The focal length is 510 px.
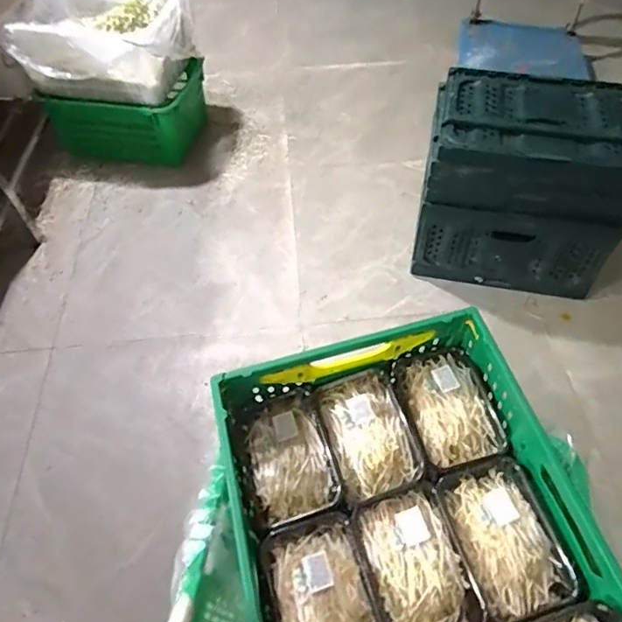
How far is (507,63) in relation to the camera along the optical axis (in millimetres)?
2218

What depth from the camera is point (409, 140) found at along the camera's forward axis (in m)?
2.193

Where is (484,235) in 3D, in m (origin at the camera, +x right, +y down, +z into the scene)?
(0.549, -0.239, 1.574)

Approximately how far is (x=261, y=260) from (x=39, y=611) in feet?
3.843

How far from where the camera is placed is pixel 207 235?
78.08 inches

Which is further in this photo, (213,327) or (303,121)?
(303,121)

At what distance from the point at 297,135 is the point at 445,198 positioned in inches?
41.71

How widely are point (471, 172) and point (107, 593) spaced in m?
1.444

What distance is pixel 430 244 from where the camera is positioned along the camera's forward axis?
1.668 m

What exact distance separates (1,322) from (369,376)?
146.9 centimetres

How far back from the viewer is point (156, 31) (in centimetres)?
184.7

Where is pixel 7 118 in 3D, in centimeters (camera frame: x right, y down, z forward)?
(-132.7, -84.6, 227.1)

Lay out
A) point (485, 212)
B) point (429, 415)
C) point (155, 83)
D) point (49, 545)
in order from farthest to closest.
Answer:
point (155, 83)
point (485, 212)
point (49, 545)
point (429, 415)

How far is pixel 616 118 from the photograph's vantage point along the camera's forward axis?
1375 mm

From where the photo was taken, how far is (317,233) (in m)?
1.969

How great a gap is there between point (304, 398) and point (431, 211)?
0.969 metres

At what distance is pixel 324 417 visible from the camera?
2.507 ft

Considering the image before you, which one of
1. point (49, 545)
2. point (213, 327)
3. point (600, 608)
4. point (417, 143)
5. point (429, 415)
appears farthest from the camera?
point (417, 143)

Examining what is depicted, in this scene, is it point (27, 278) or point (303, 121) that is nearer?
point (27, 278)

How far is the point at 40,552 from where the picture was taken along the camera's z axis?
4.388 ft

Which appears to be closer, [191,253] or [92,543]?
[92,543]

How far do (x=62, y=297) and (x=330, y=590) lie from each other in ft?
5.049

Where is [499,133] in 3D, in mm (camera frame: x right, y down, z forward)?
(528, -499, 1382)
